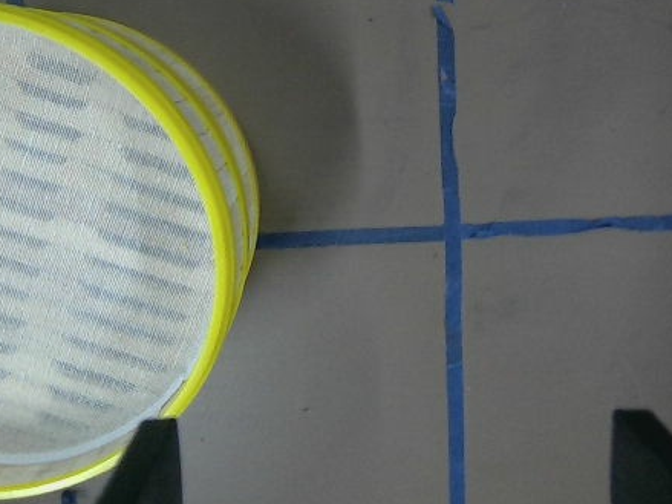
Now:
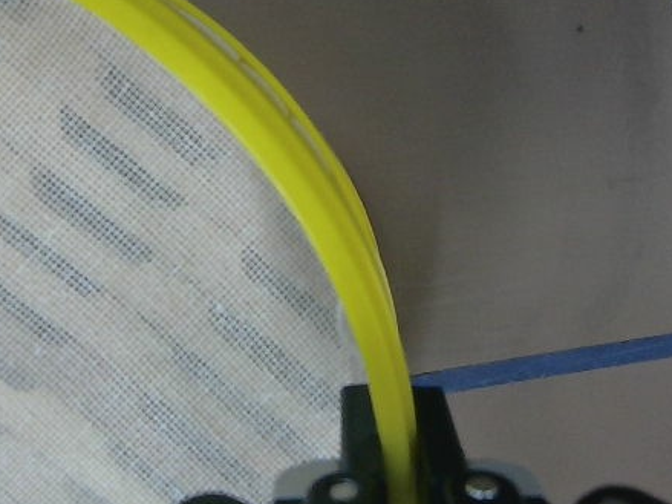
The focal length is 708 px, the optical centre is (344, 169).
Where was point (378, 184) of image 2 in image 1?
[236, 105]
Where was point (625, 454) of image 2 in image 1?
[389, 306]
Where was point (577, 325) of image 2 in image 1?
[360, 213]
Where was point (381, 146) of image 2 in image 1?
[240, 81]
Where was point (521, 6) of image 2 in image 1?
[333, 2]
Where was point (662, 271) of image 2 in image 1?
[417, 183]
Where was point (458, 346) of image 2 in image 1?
[281, 219]
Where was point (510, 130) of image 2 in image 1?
[322, 80]
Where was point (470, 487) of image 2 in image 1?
on the gripper
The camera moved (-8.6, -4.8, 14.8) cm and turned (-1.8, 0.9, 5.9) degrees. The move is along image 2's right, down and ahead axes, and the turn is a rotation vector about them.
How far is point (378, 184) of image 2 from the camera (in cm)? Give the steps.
Match in image 1: (236, 105)
Lens distortion: small
Corrected for the turn = (236, 105) rotated by (1.8, -0.9, -5.9) degrees = (217, 94)
Shift in x = 217 - 378 = -161 px
Pixels from centre = 217 - 344 = -127 px
Depth = (focal length · move right - pixels from centre · move ahead) / shift = (708 · (-8.6) - (-127) · 14.8) / (-161) = (-6088.8 - (-1879.6)) / (-161) = -4209.2 / (-161) = 26.1 cm
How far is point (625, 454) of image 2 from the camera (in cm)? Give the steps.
Match in image 1: (389, 306)
Lens distortion: small
Corrected for the turn = (389, 306) rotated by (1.8, -0.9, -5.9) degrees = (390, 278)
Shift in x = 390 - 625 = -235 px
Pixels from centre = 390 - 344 = 46 px
Depth = (focal length · move right - pixels from centre · move ahead) / shift = (708 · (-8.6) - 46 · 14.8) / (-235) = (-6088.8 - 680.8) / (-235) = -6769.6 / (-235) = 28.8 cm
